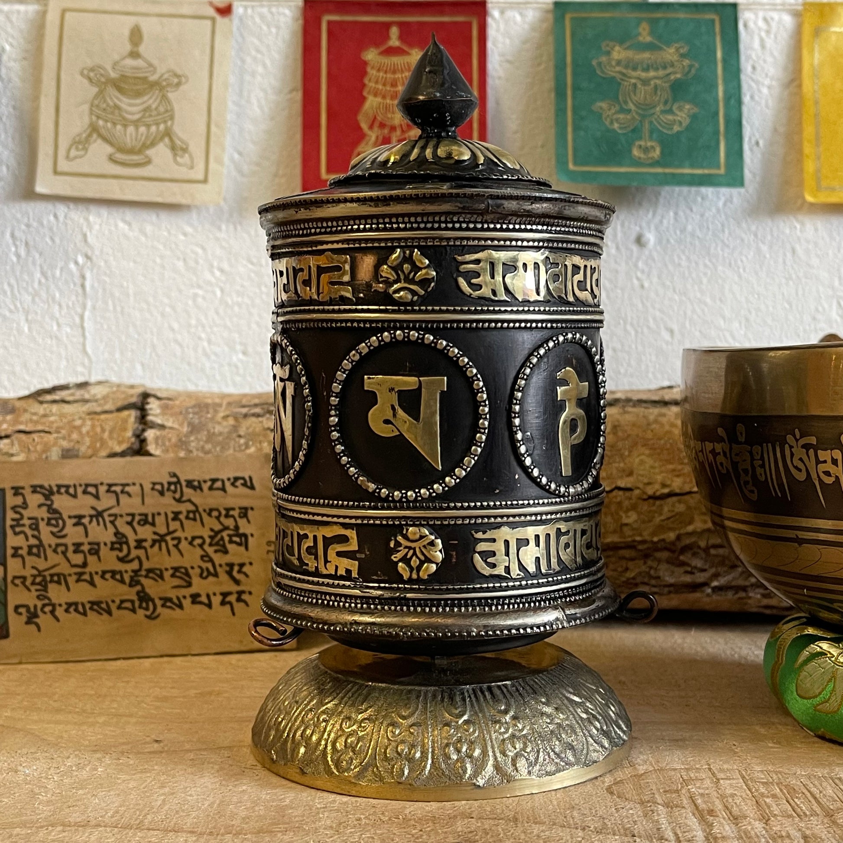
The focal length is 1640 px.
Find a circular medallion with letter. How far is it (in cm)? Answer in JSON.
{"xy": [407, 415], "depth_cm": 41.8}
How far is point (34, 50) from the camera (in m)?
0.590
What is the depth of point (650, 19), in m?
0.587
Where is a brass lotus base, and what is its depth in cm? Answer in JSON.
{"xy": [442, 725], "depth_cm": 42.2}
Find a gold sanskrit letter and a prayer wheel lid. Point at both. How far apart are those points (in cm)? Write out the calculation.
Gold sanskrit letter: pixel (570, 416), depth: about 43.2 cm
Prayer wheel lid: pixel (438, 134), depth: about 44.4 cm
Difference across the image: about 8.4 cm
Depth difference = 44.4 - 43.2 = 1.2 cm
Total distance = sqrt(difference across the image^2 + depth difference^2) = sqrt(8.4^2 + 1.2^2) = 8.5 cm
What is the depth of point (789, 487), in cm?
44.2
